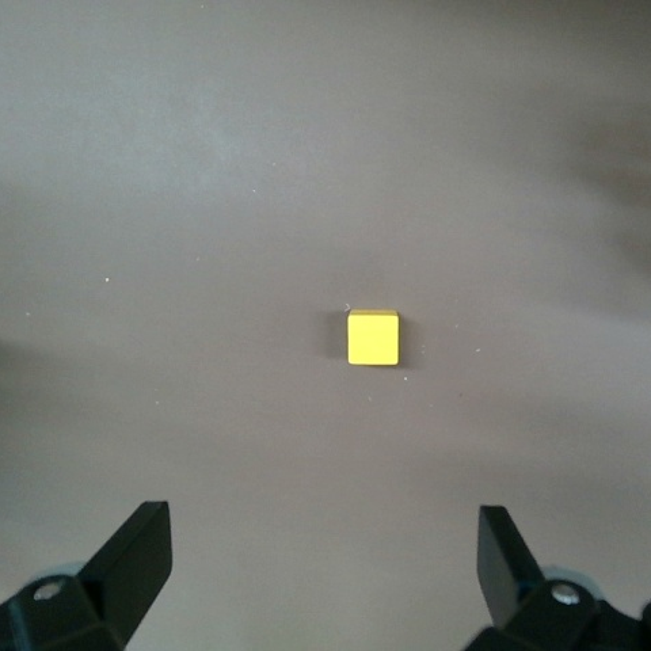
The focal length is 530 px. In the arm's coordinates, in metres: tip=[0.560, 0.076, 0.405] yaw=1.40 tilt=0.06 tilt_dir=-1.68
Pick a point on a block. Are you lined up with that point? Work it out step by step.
Block: pixel (372, 338)
Where the gripper would land: (372, 344)
Error right in the image ≈ 0.000 m
Error up in the image ≈ 0.006 m
Image right, in the arm's axes = (cos(yaw), sin(yaw)) = (cos(1.40), sin(1.40)) = (0.170, 0.985)
Image up, in the arm's axes = (-sin(yaw), cos(yaw)) = (-0.985, 0.170)
Move = error right × image right + error up × image up = 0.000 × (0.170, 0.985) + 0.006 × (-0.985, 0.170) = (-0.006, 0.001) m
Target = tip + move = (0.560, 0.076) + (-0.006, 0.001) = (0.554, 0.077) m
Distance to move = √((-0.006)² + 0.001²) = 0.006 m
Lined up (within 0.02 m)? 0.006 < 0.02, so yes
